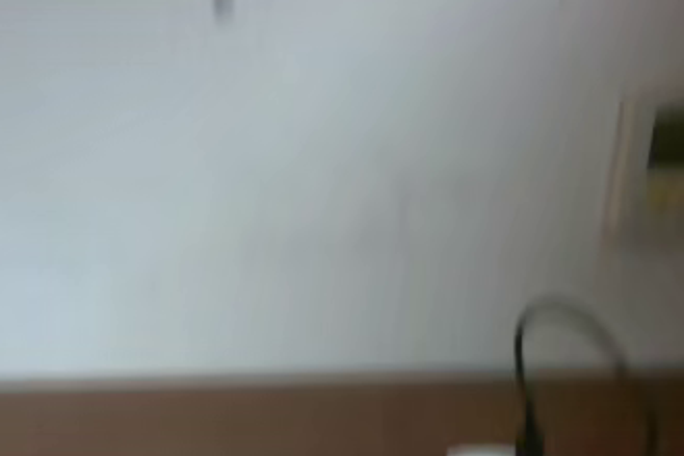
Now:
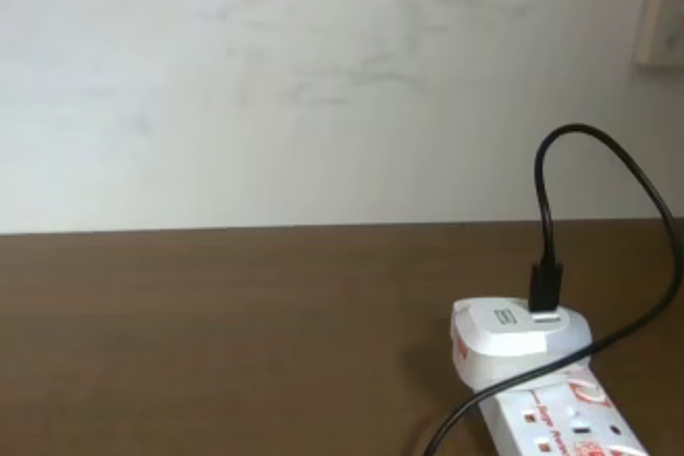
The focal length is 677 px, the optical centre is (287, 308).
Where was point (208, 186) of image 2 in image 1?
[212, 337]
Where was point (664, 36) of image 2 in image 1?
[630, 207]
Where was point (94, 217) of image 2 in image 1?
[102, 364]
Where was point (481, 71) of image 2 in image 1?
[465, 236]
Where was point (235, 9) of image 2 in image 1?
[241, 181]
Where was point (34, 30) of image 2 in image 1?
[57, 197]
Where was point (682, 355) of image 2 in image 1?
out of view
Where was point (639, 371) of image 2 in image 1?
out of view
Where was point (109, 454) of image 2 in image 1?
out of view
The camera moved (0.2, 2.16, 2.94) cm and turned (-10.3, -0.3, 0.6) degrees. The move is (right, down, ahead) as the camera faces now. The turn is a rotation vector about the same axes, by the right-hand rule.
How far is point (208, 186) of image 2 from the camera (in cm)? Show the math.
Match in image 1: (212, 337)
Lens distortion: small
Corrected for the turn = (212, 337) rotated by (10.3, 0.3, -0.6) degrees = (215, 215)
Shift in y = 215 − 186 = 29 px
Pixels from centre = 215 − 308 = -93 px
Depth = (focal length × move down − pixels from centre × move ahead) ÷ shift = (677 × 2.16 − (-93) × 2.94) ÷ 29 = (1462.32 − (-273.42)) ÷ 29 = 1735.74 ÷ 29 = 59.9 cm
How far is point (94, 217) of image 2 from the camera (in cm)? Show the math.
Match in image 1: (102, 364)
Lens distortion: small
Corrected for the turn = (102, 364) rotated by (10.3, 0.3, -0.6) degrees = (106, 244)
Shift in y = 244 − 217 = 27 px
Pixels from centre = 244 − 308 = -64 px
Depth = (focal length × move down − pixels from centre × move ahead) ÷ shift = (677 × 2.16 − (-64) × 2.94) ÷ 27 = (1462.32 − (-188.16)) ÷ 27 = 1650.48 ÷ 27 = 61.1 cm
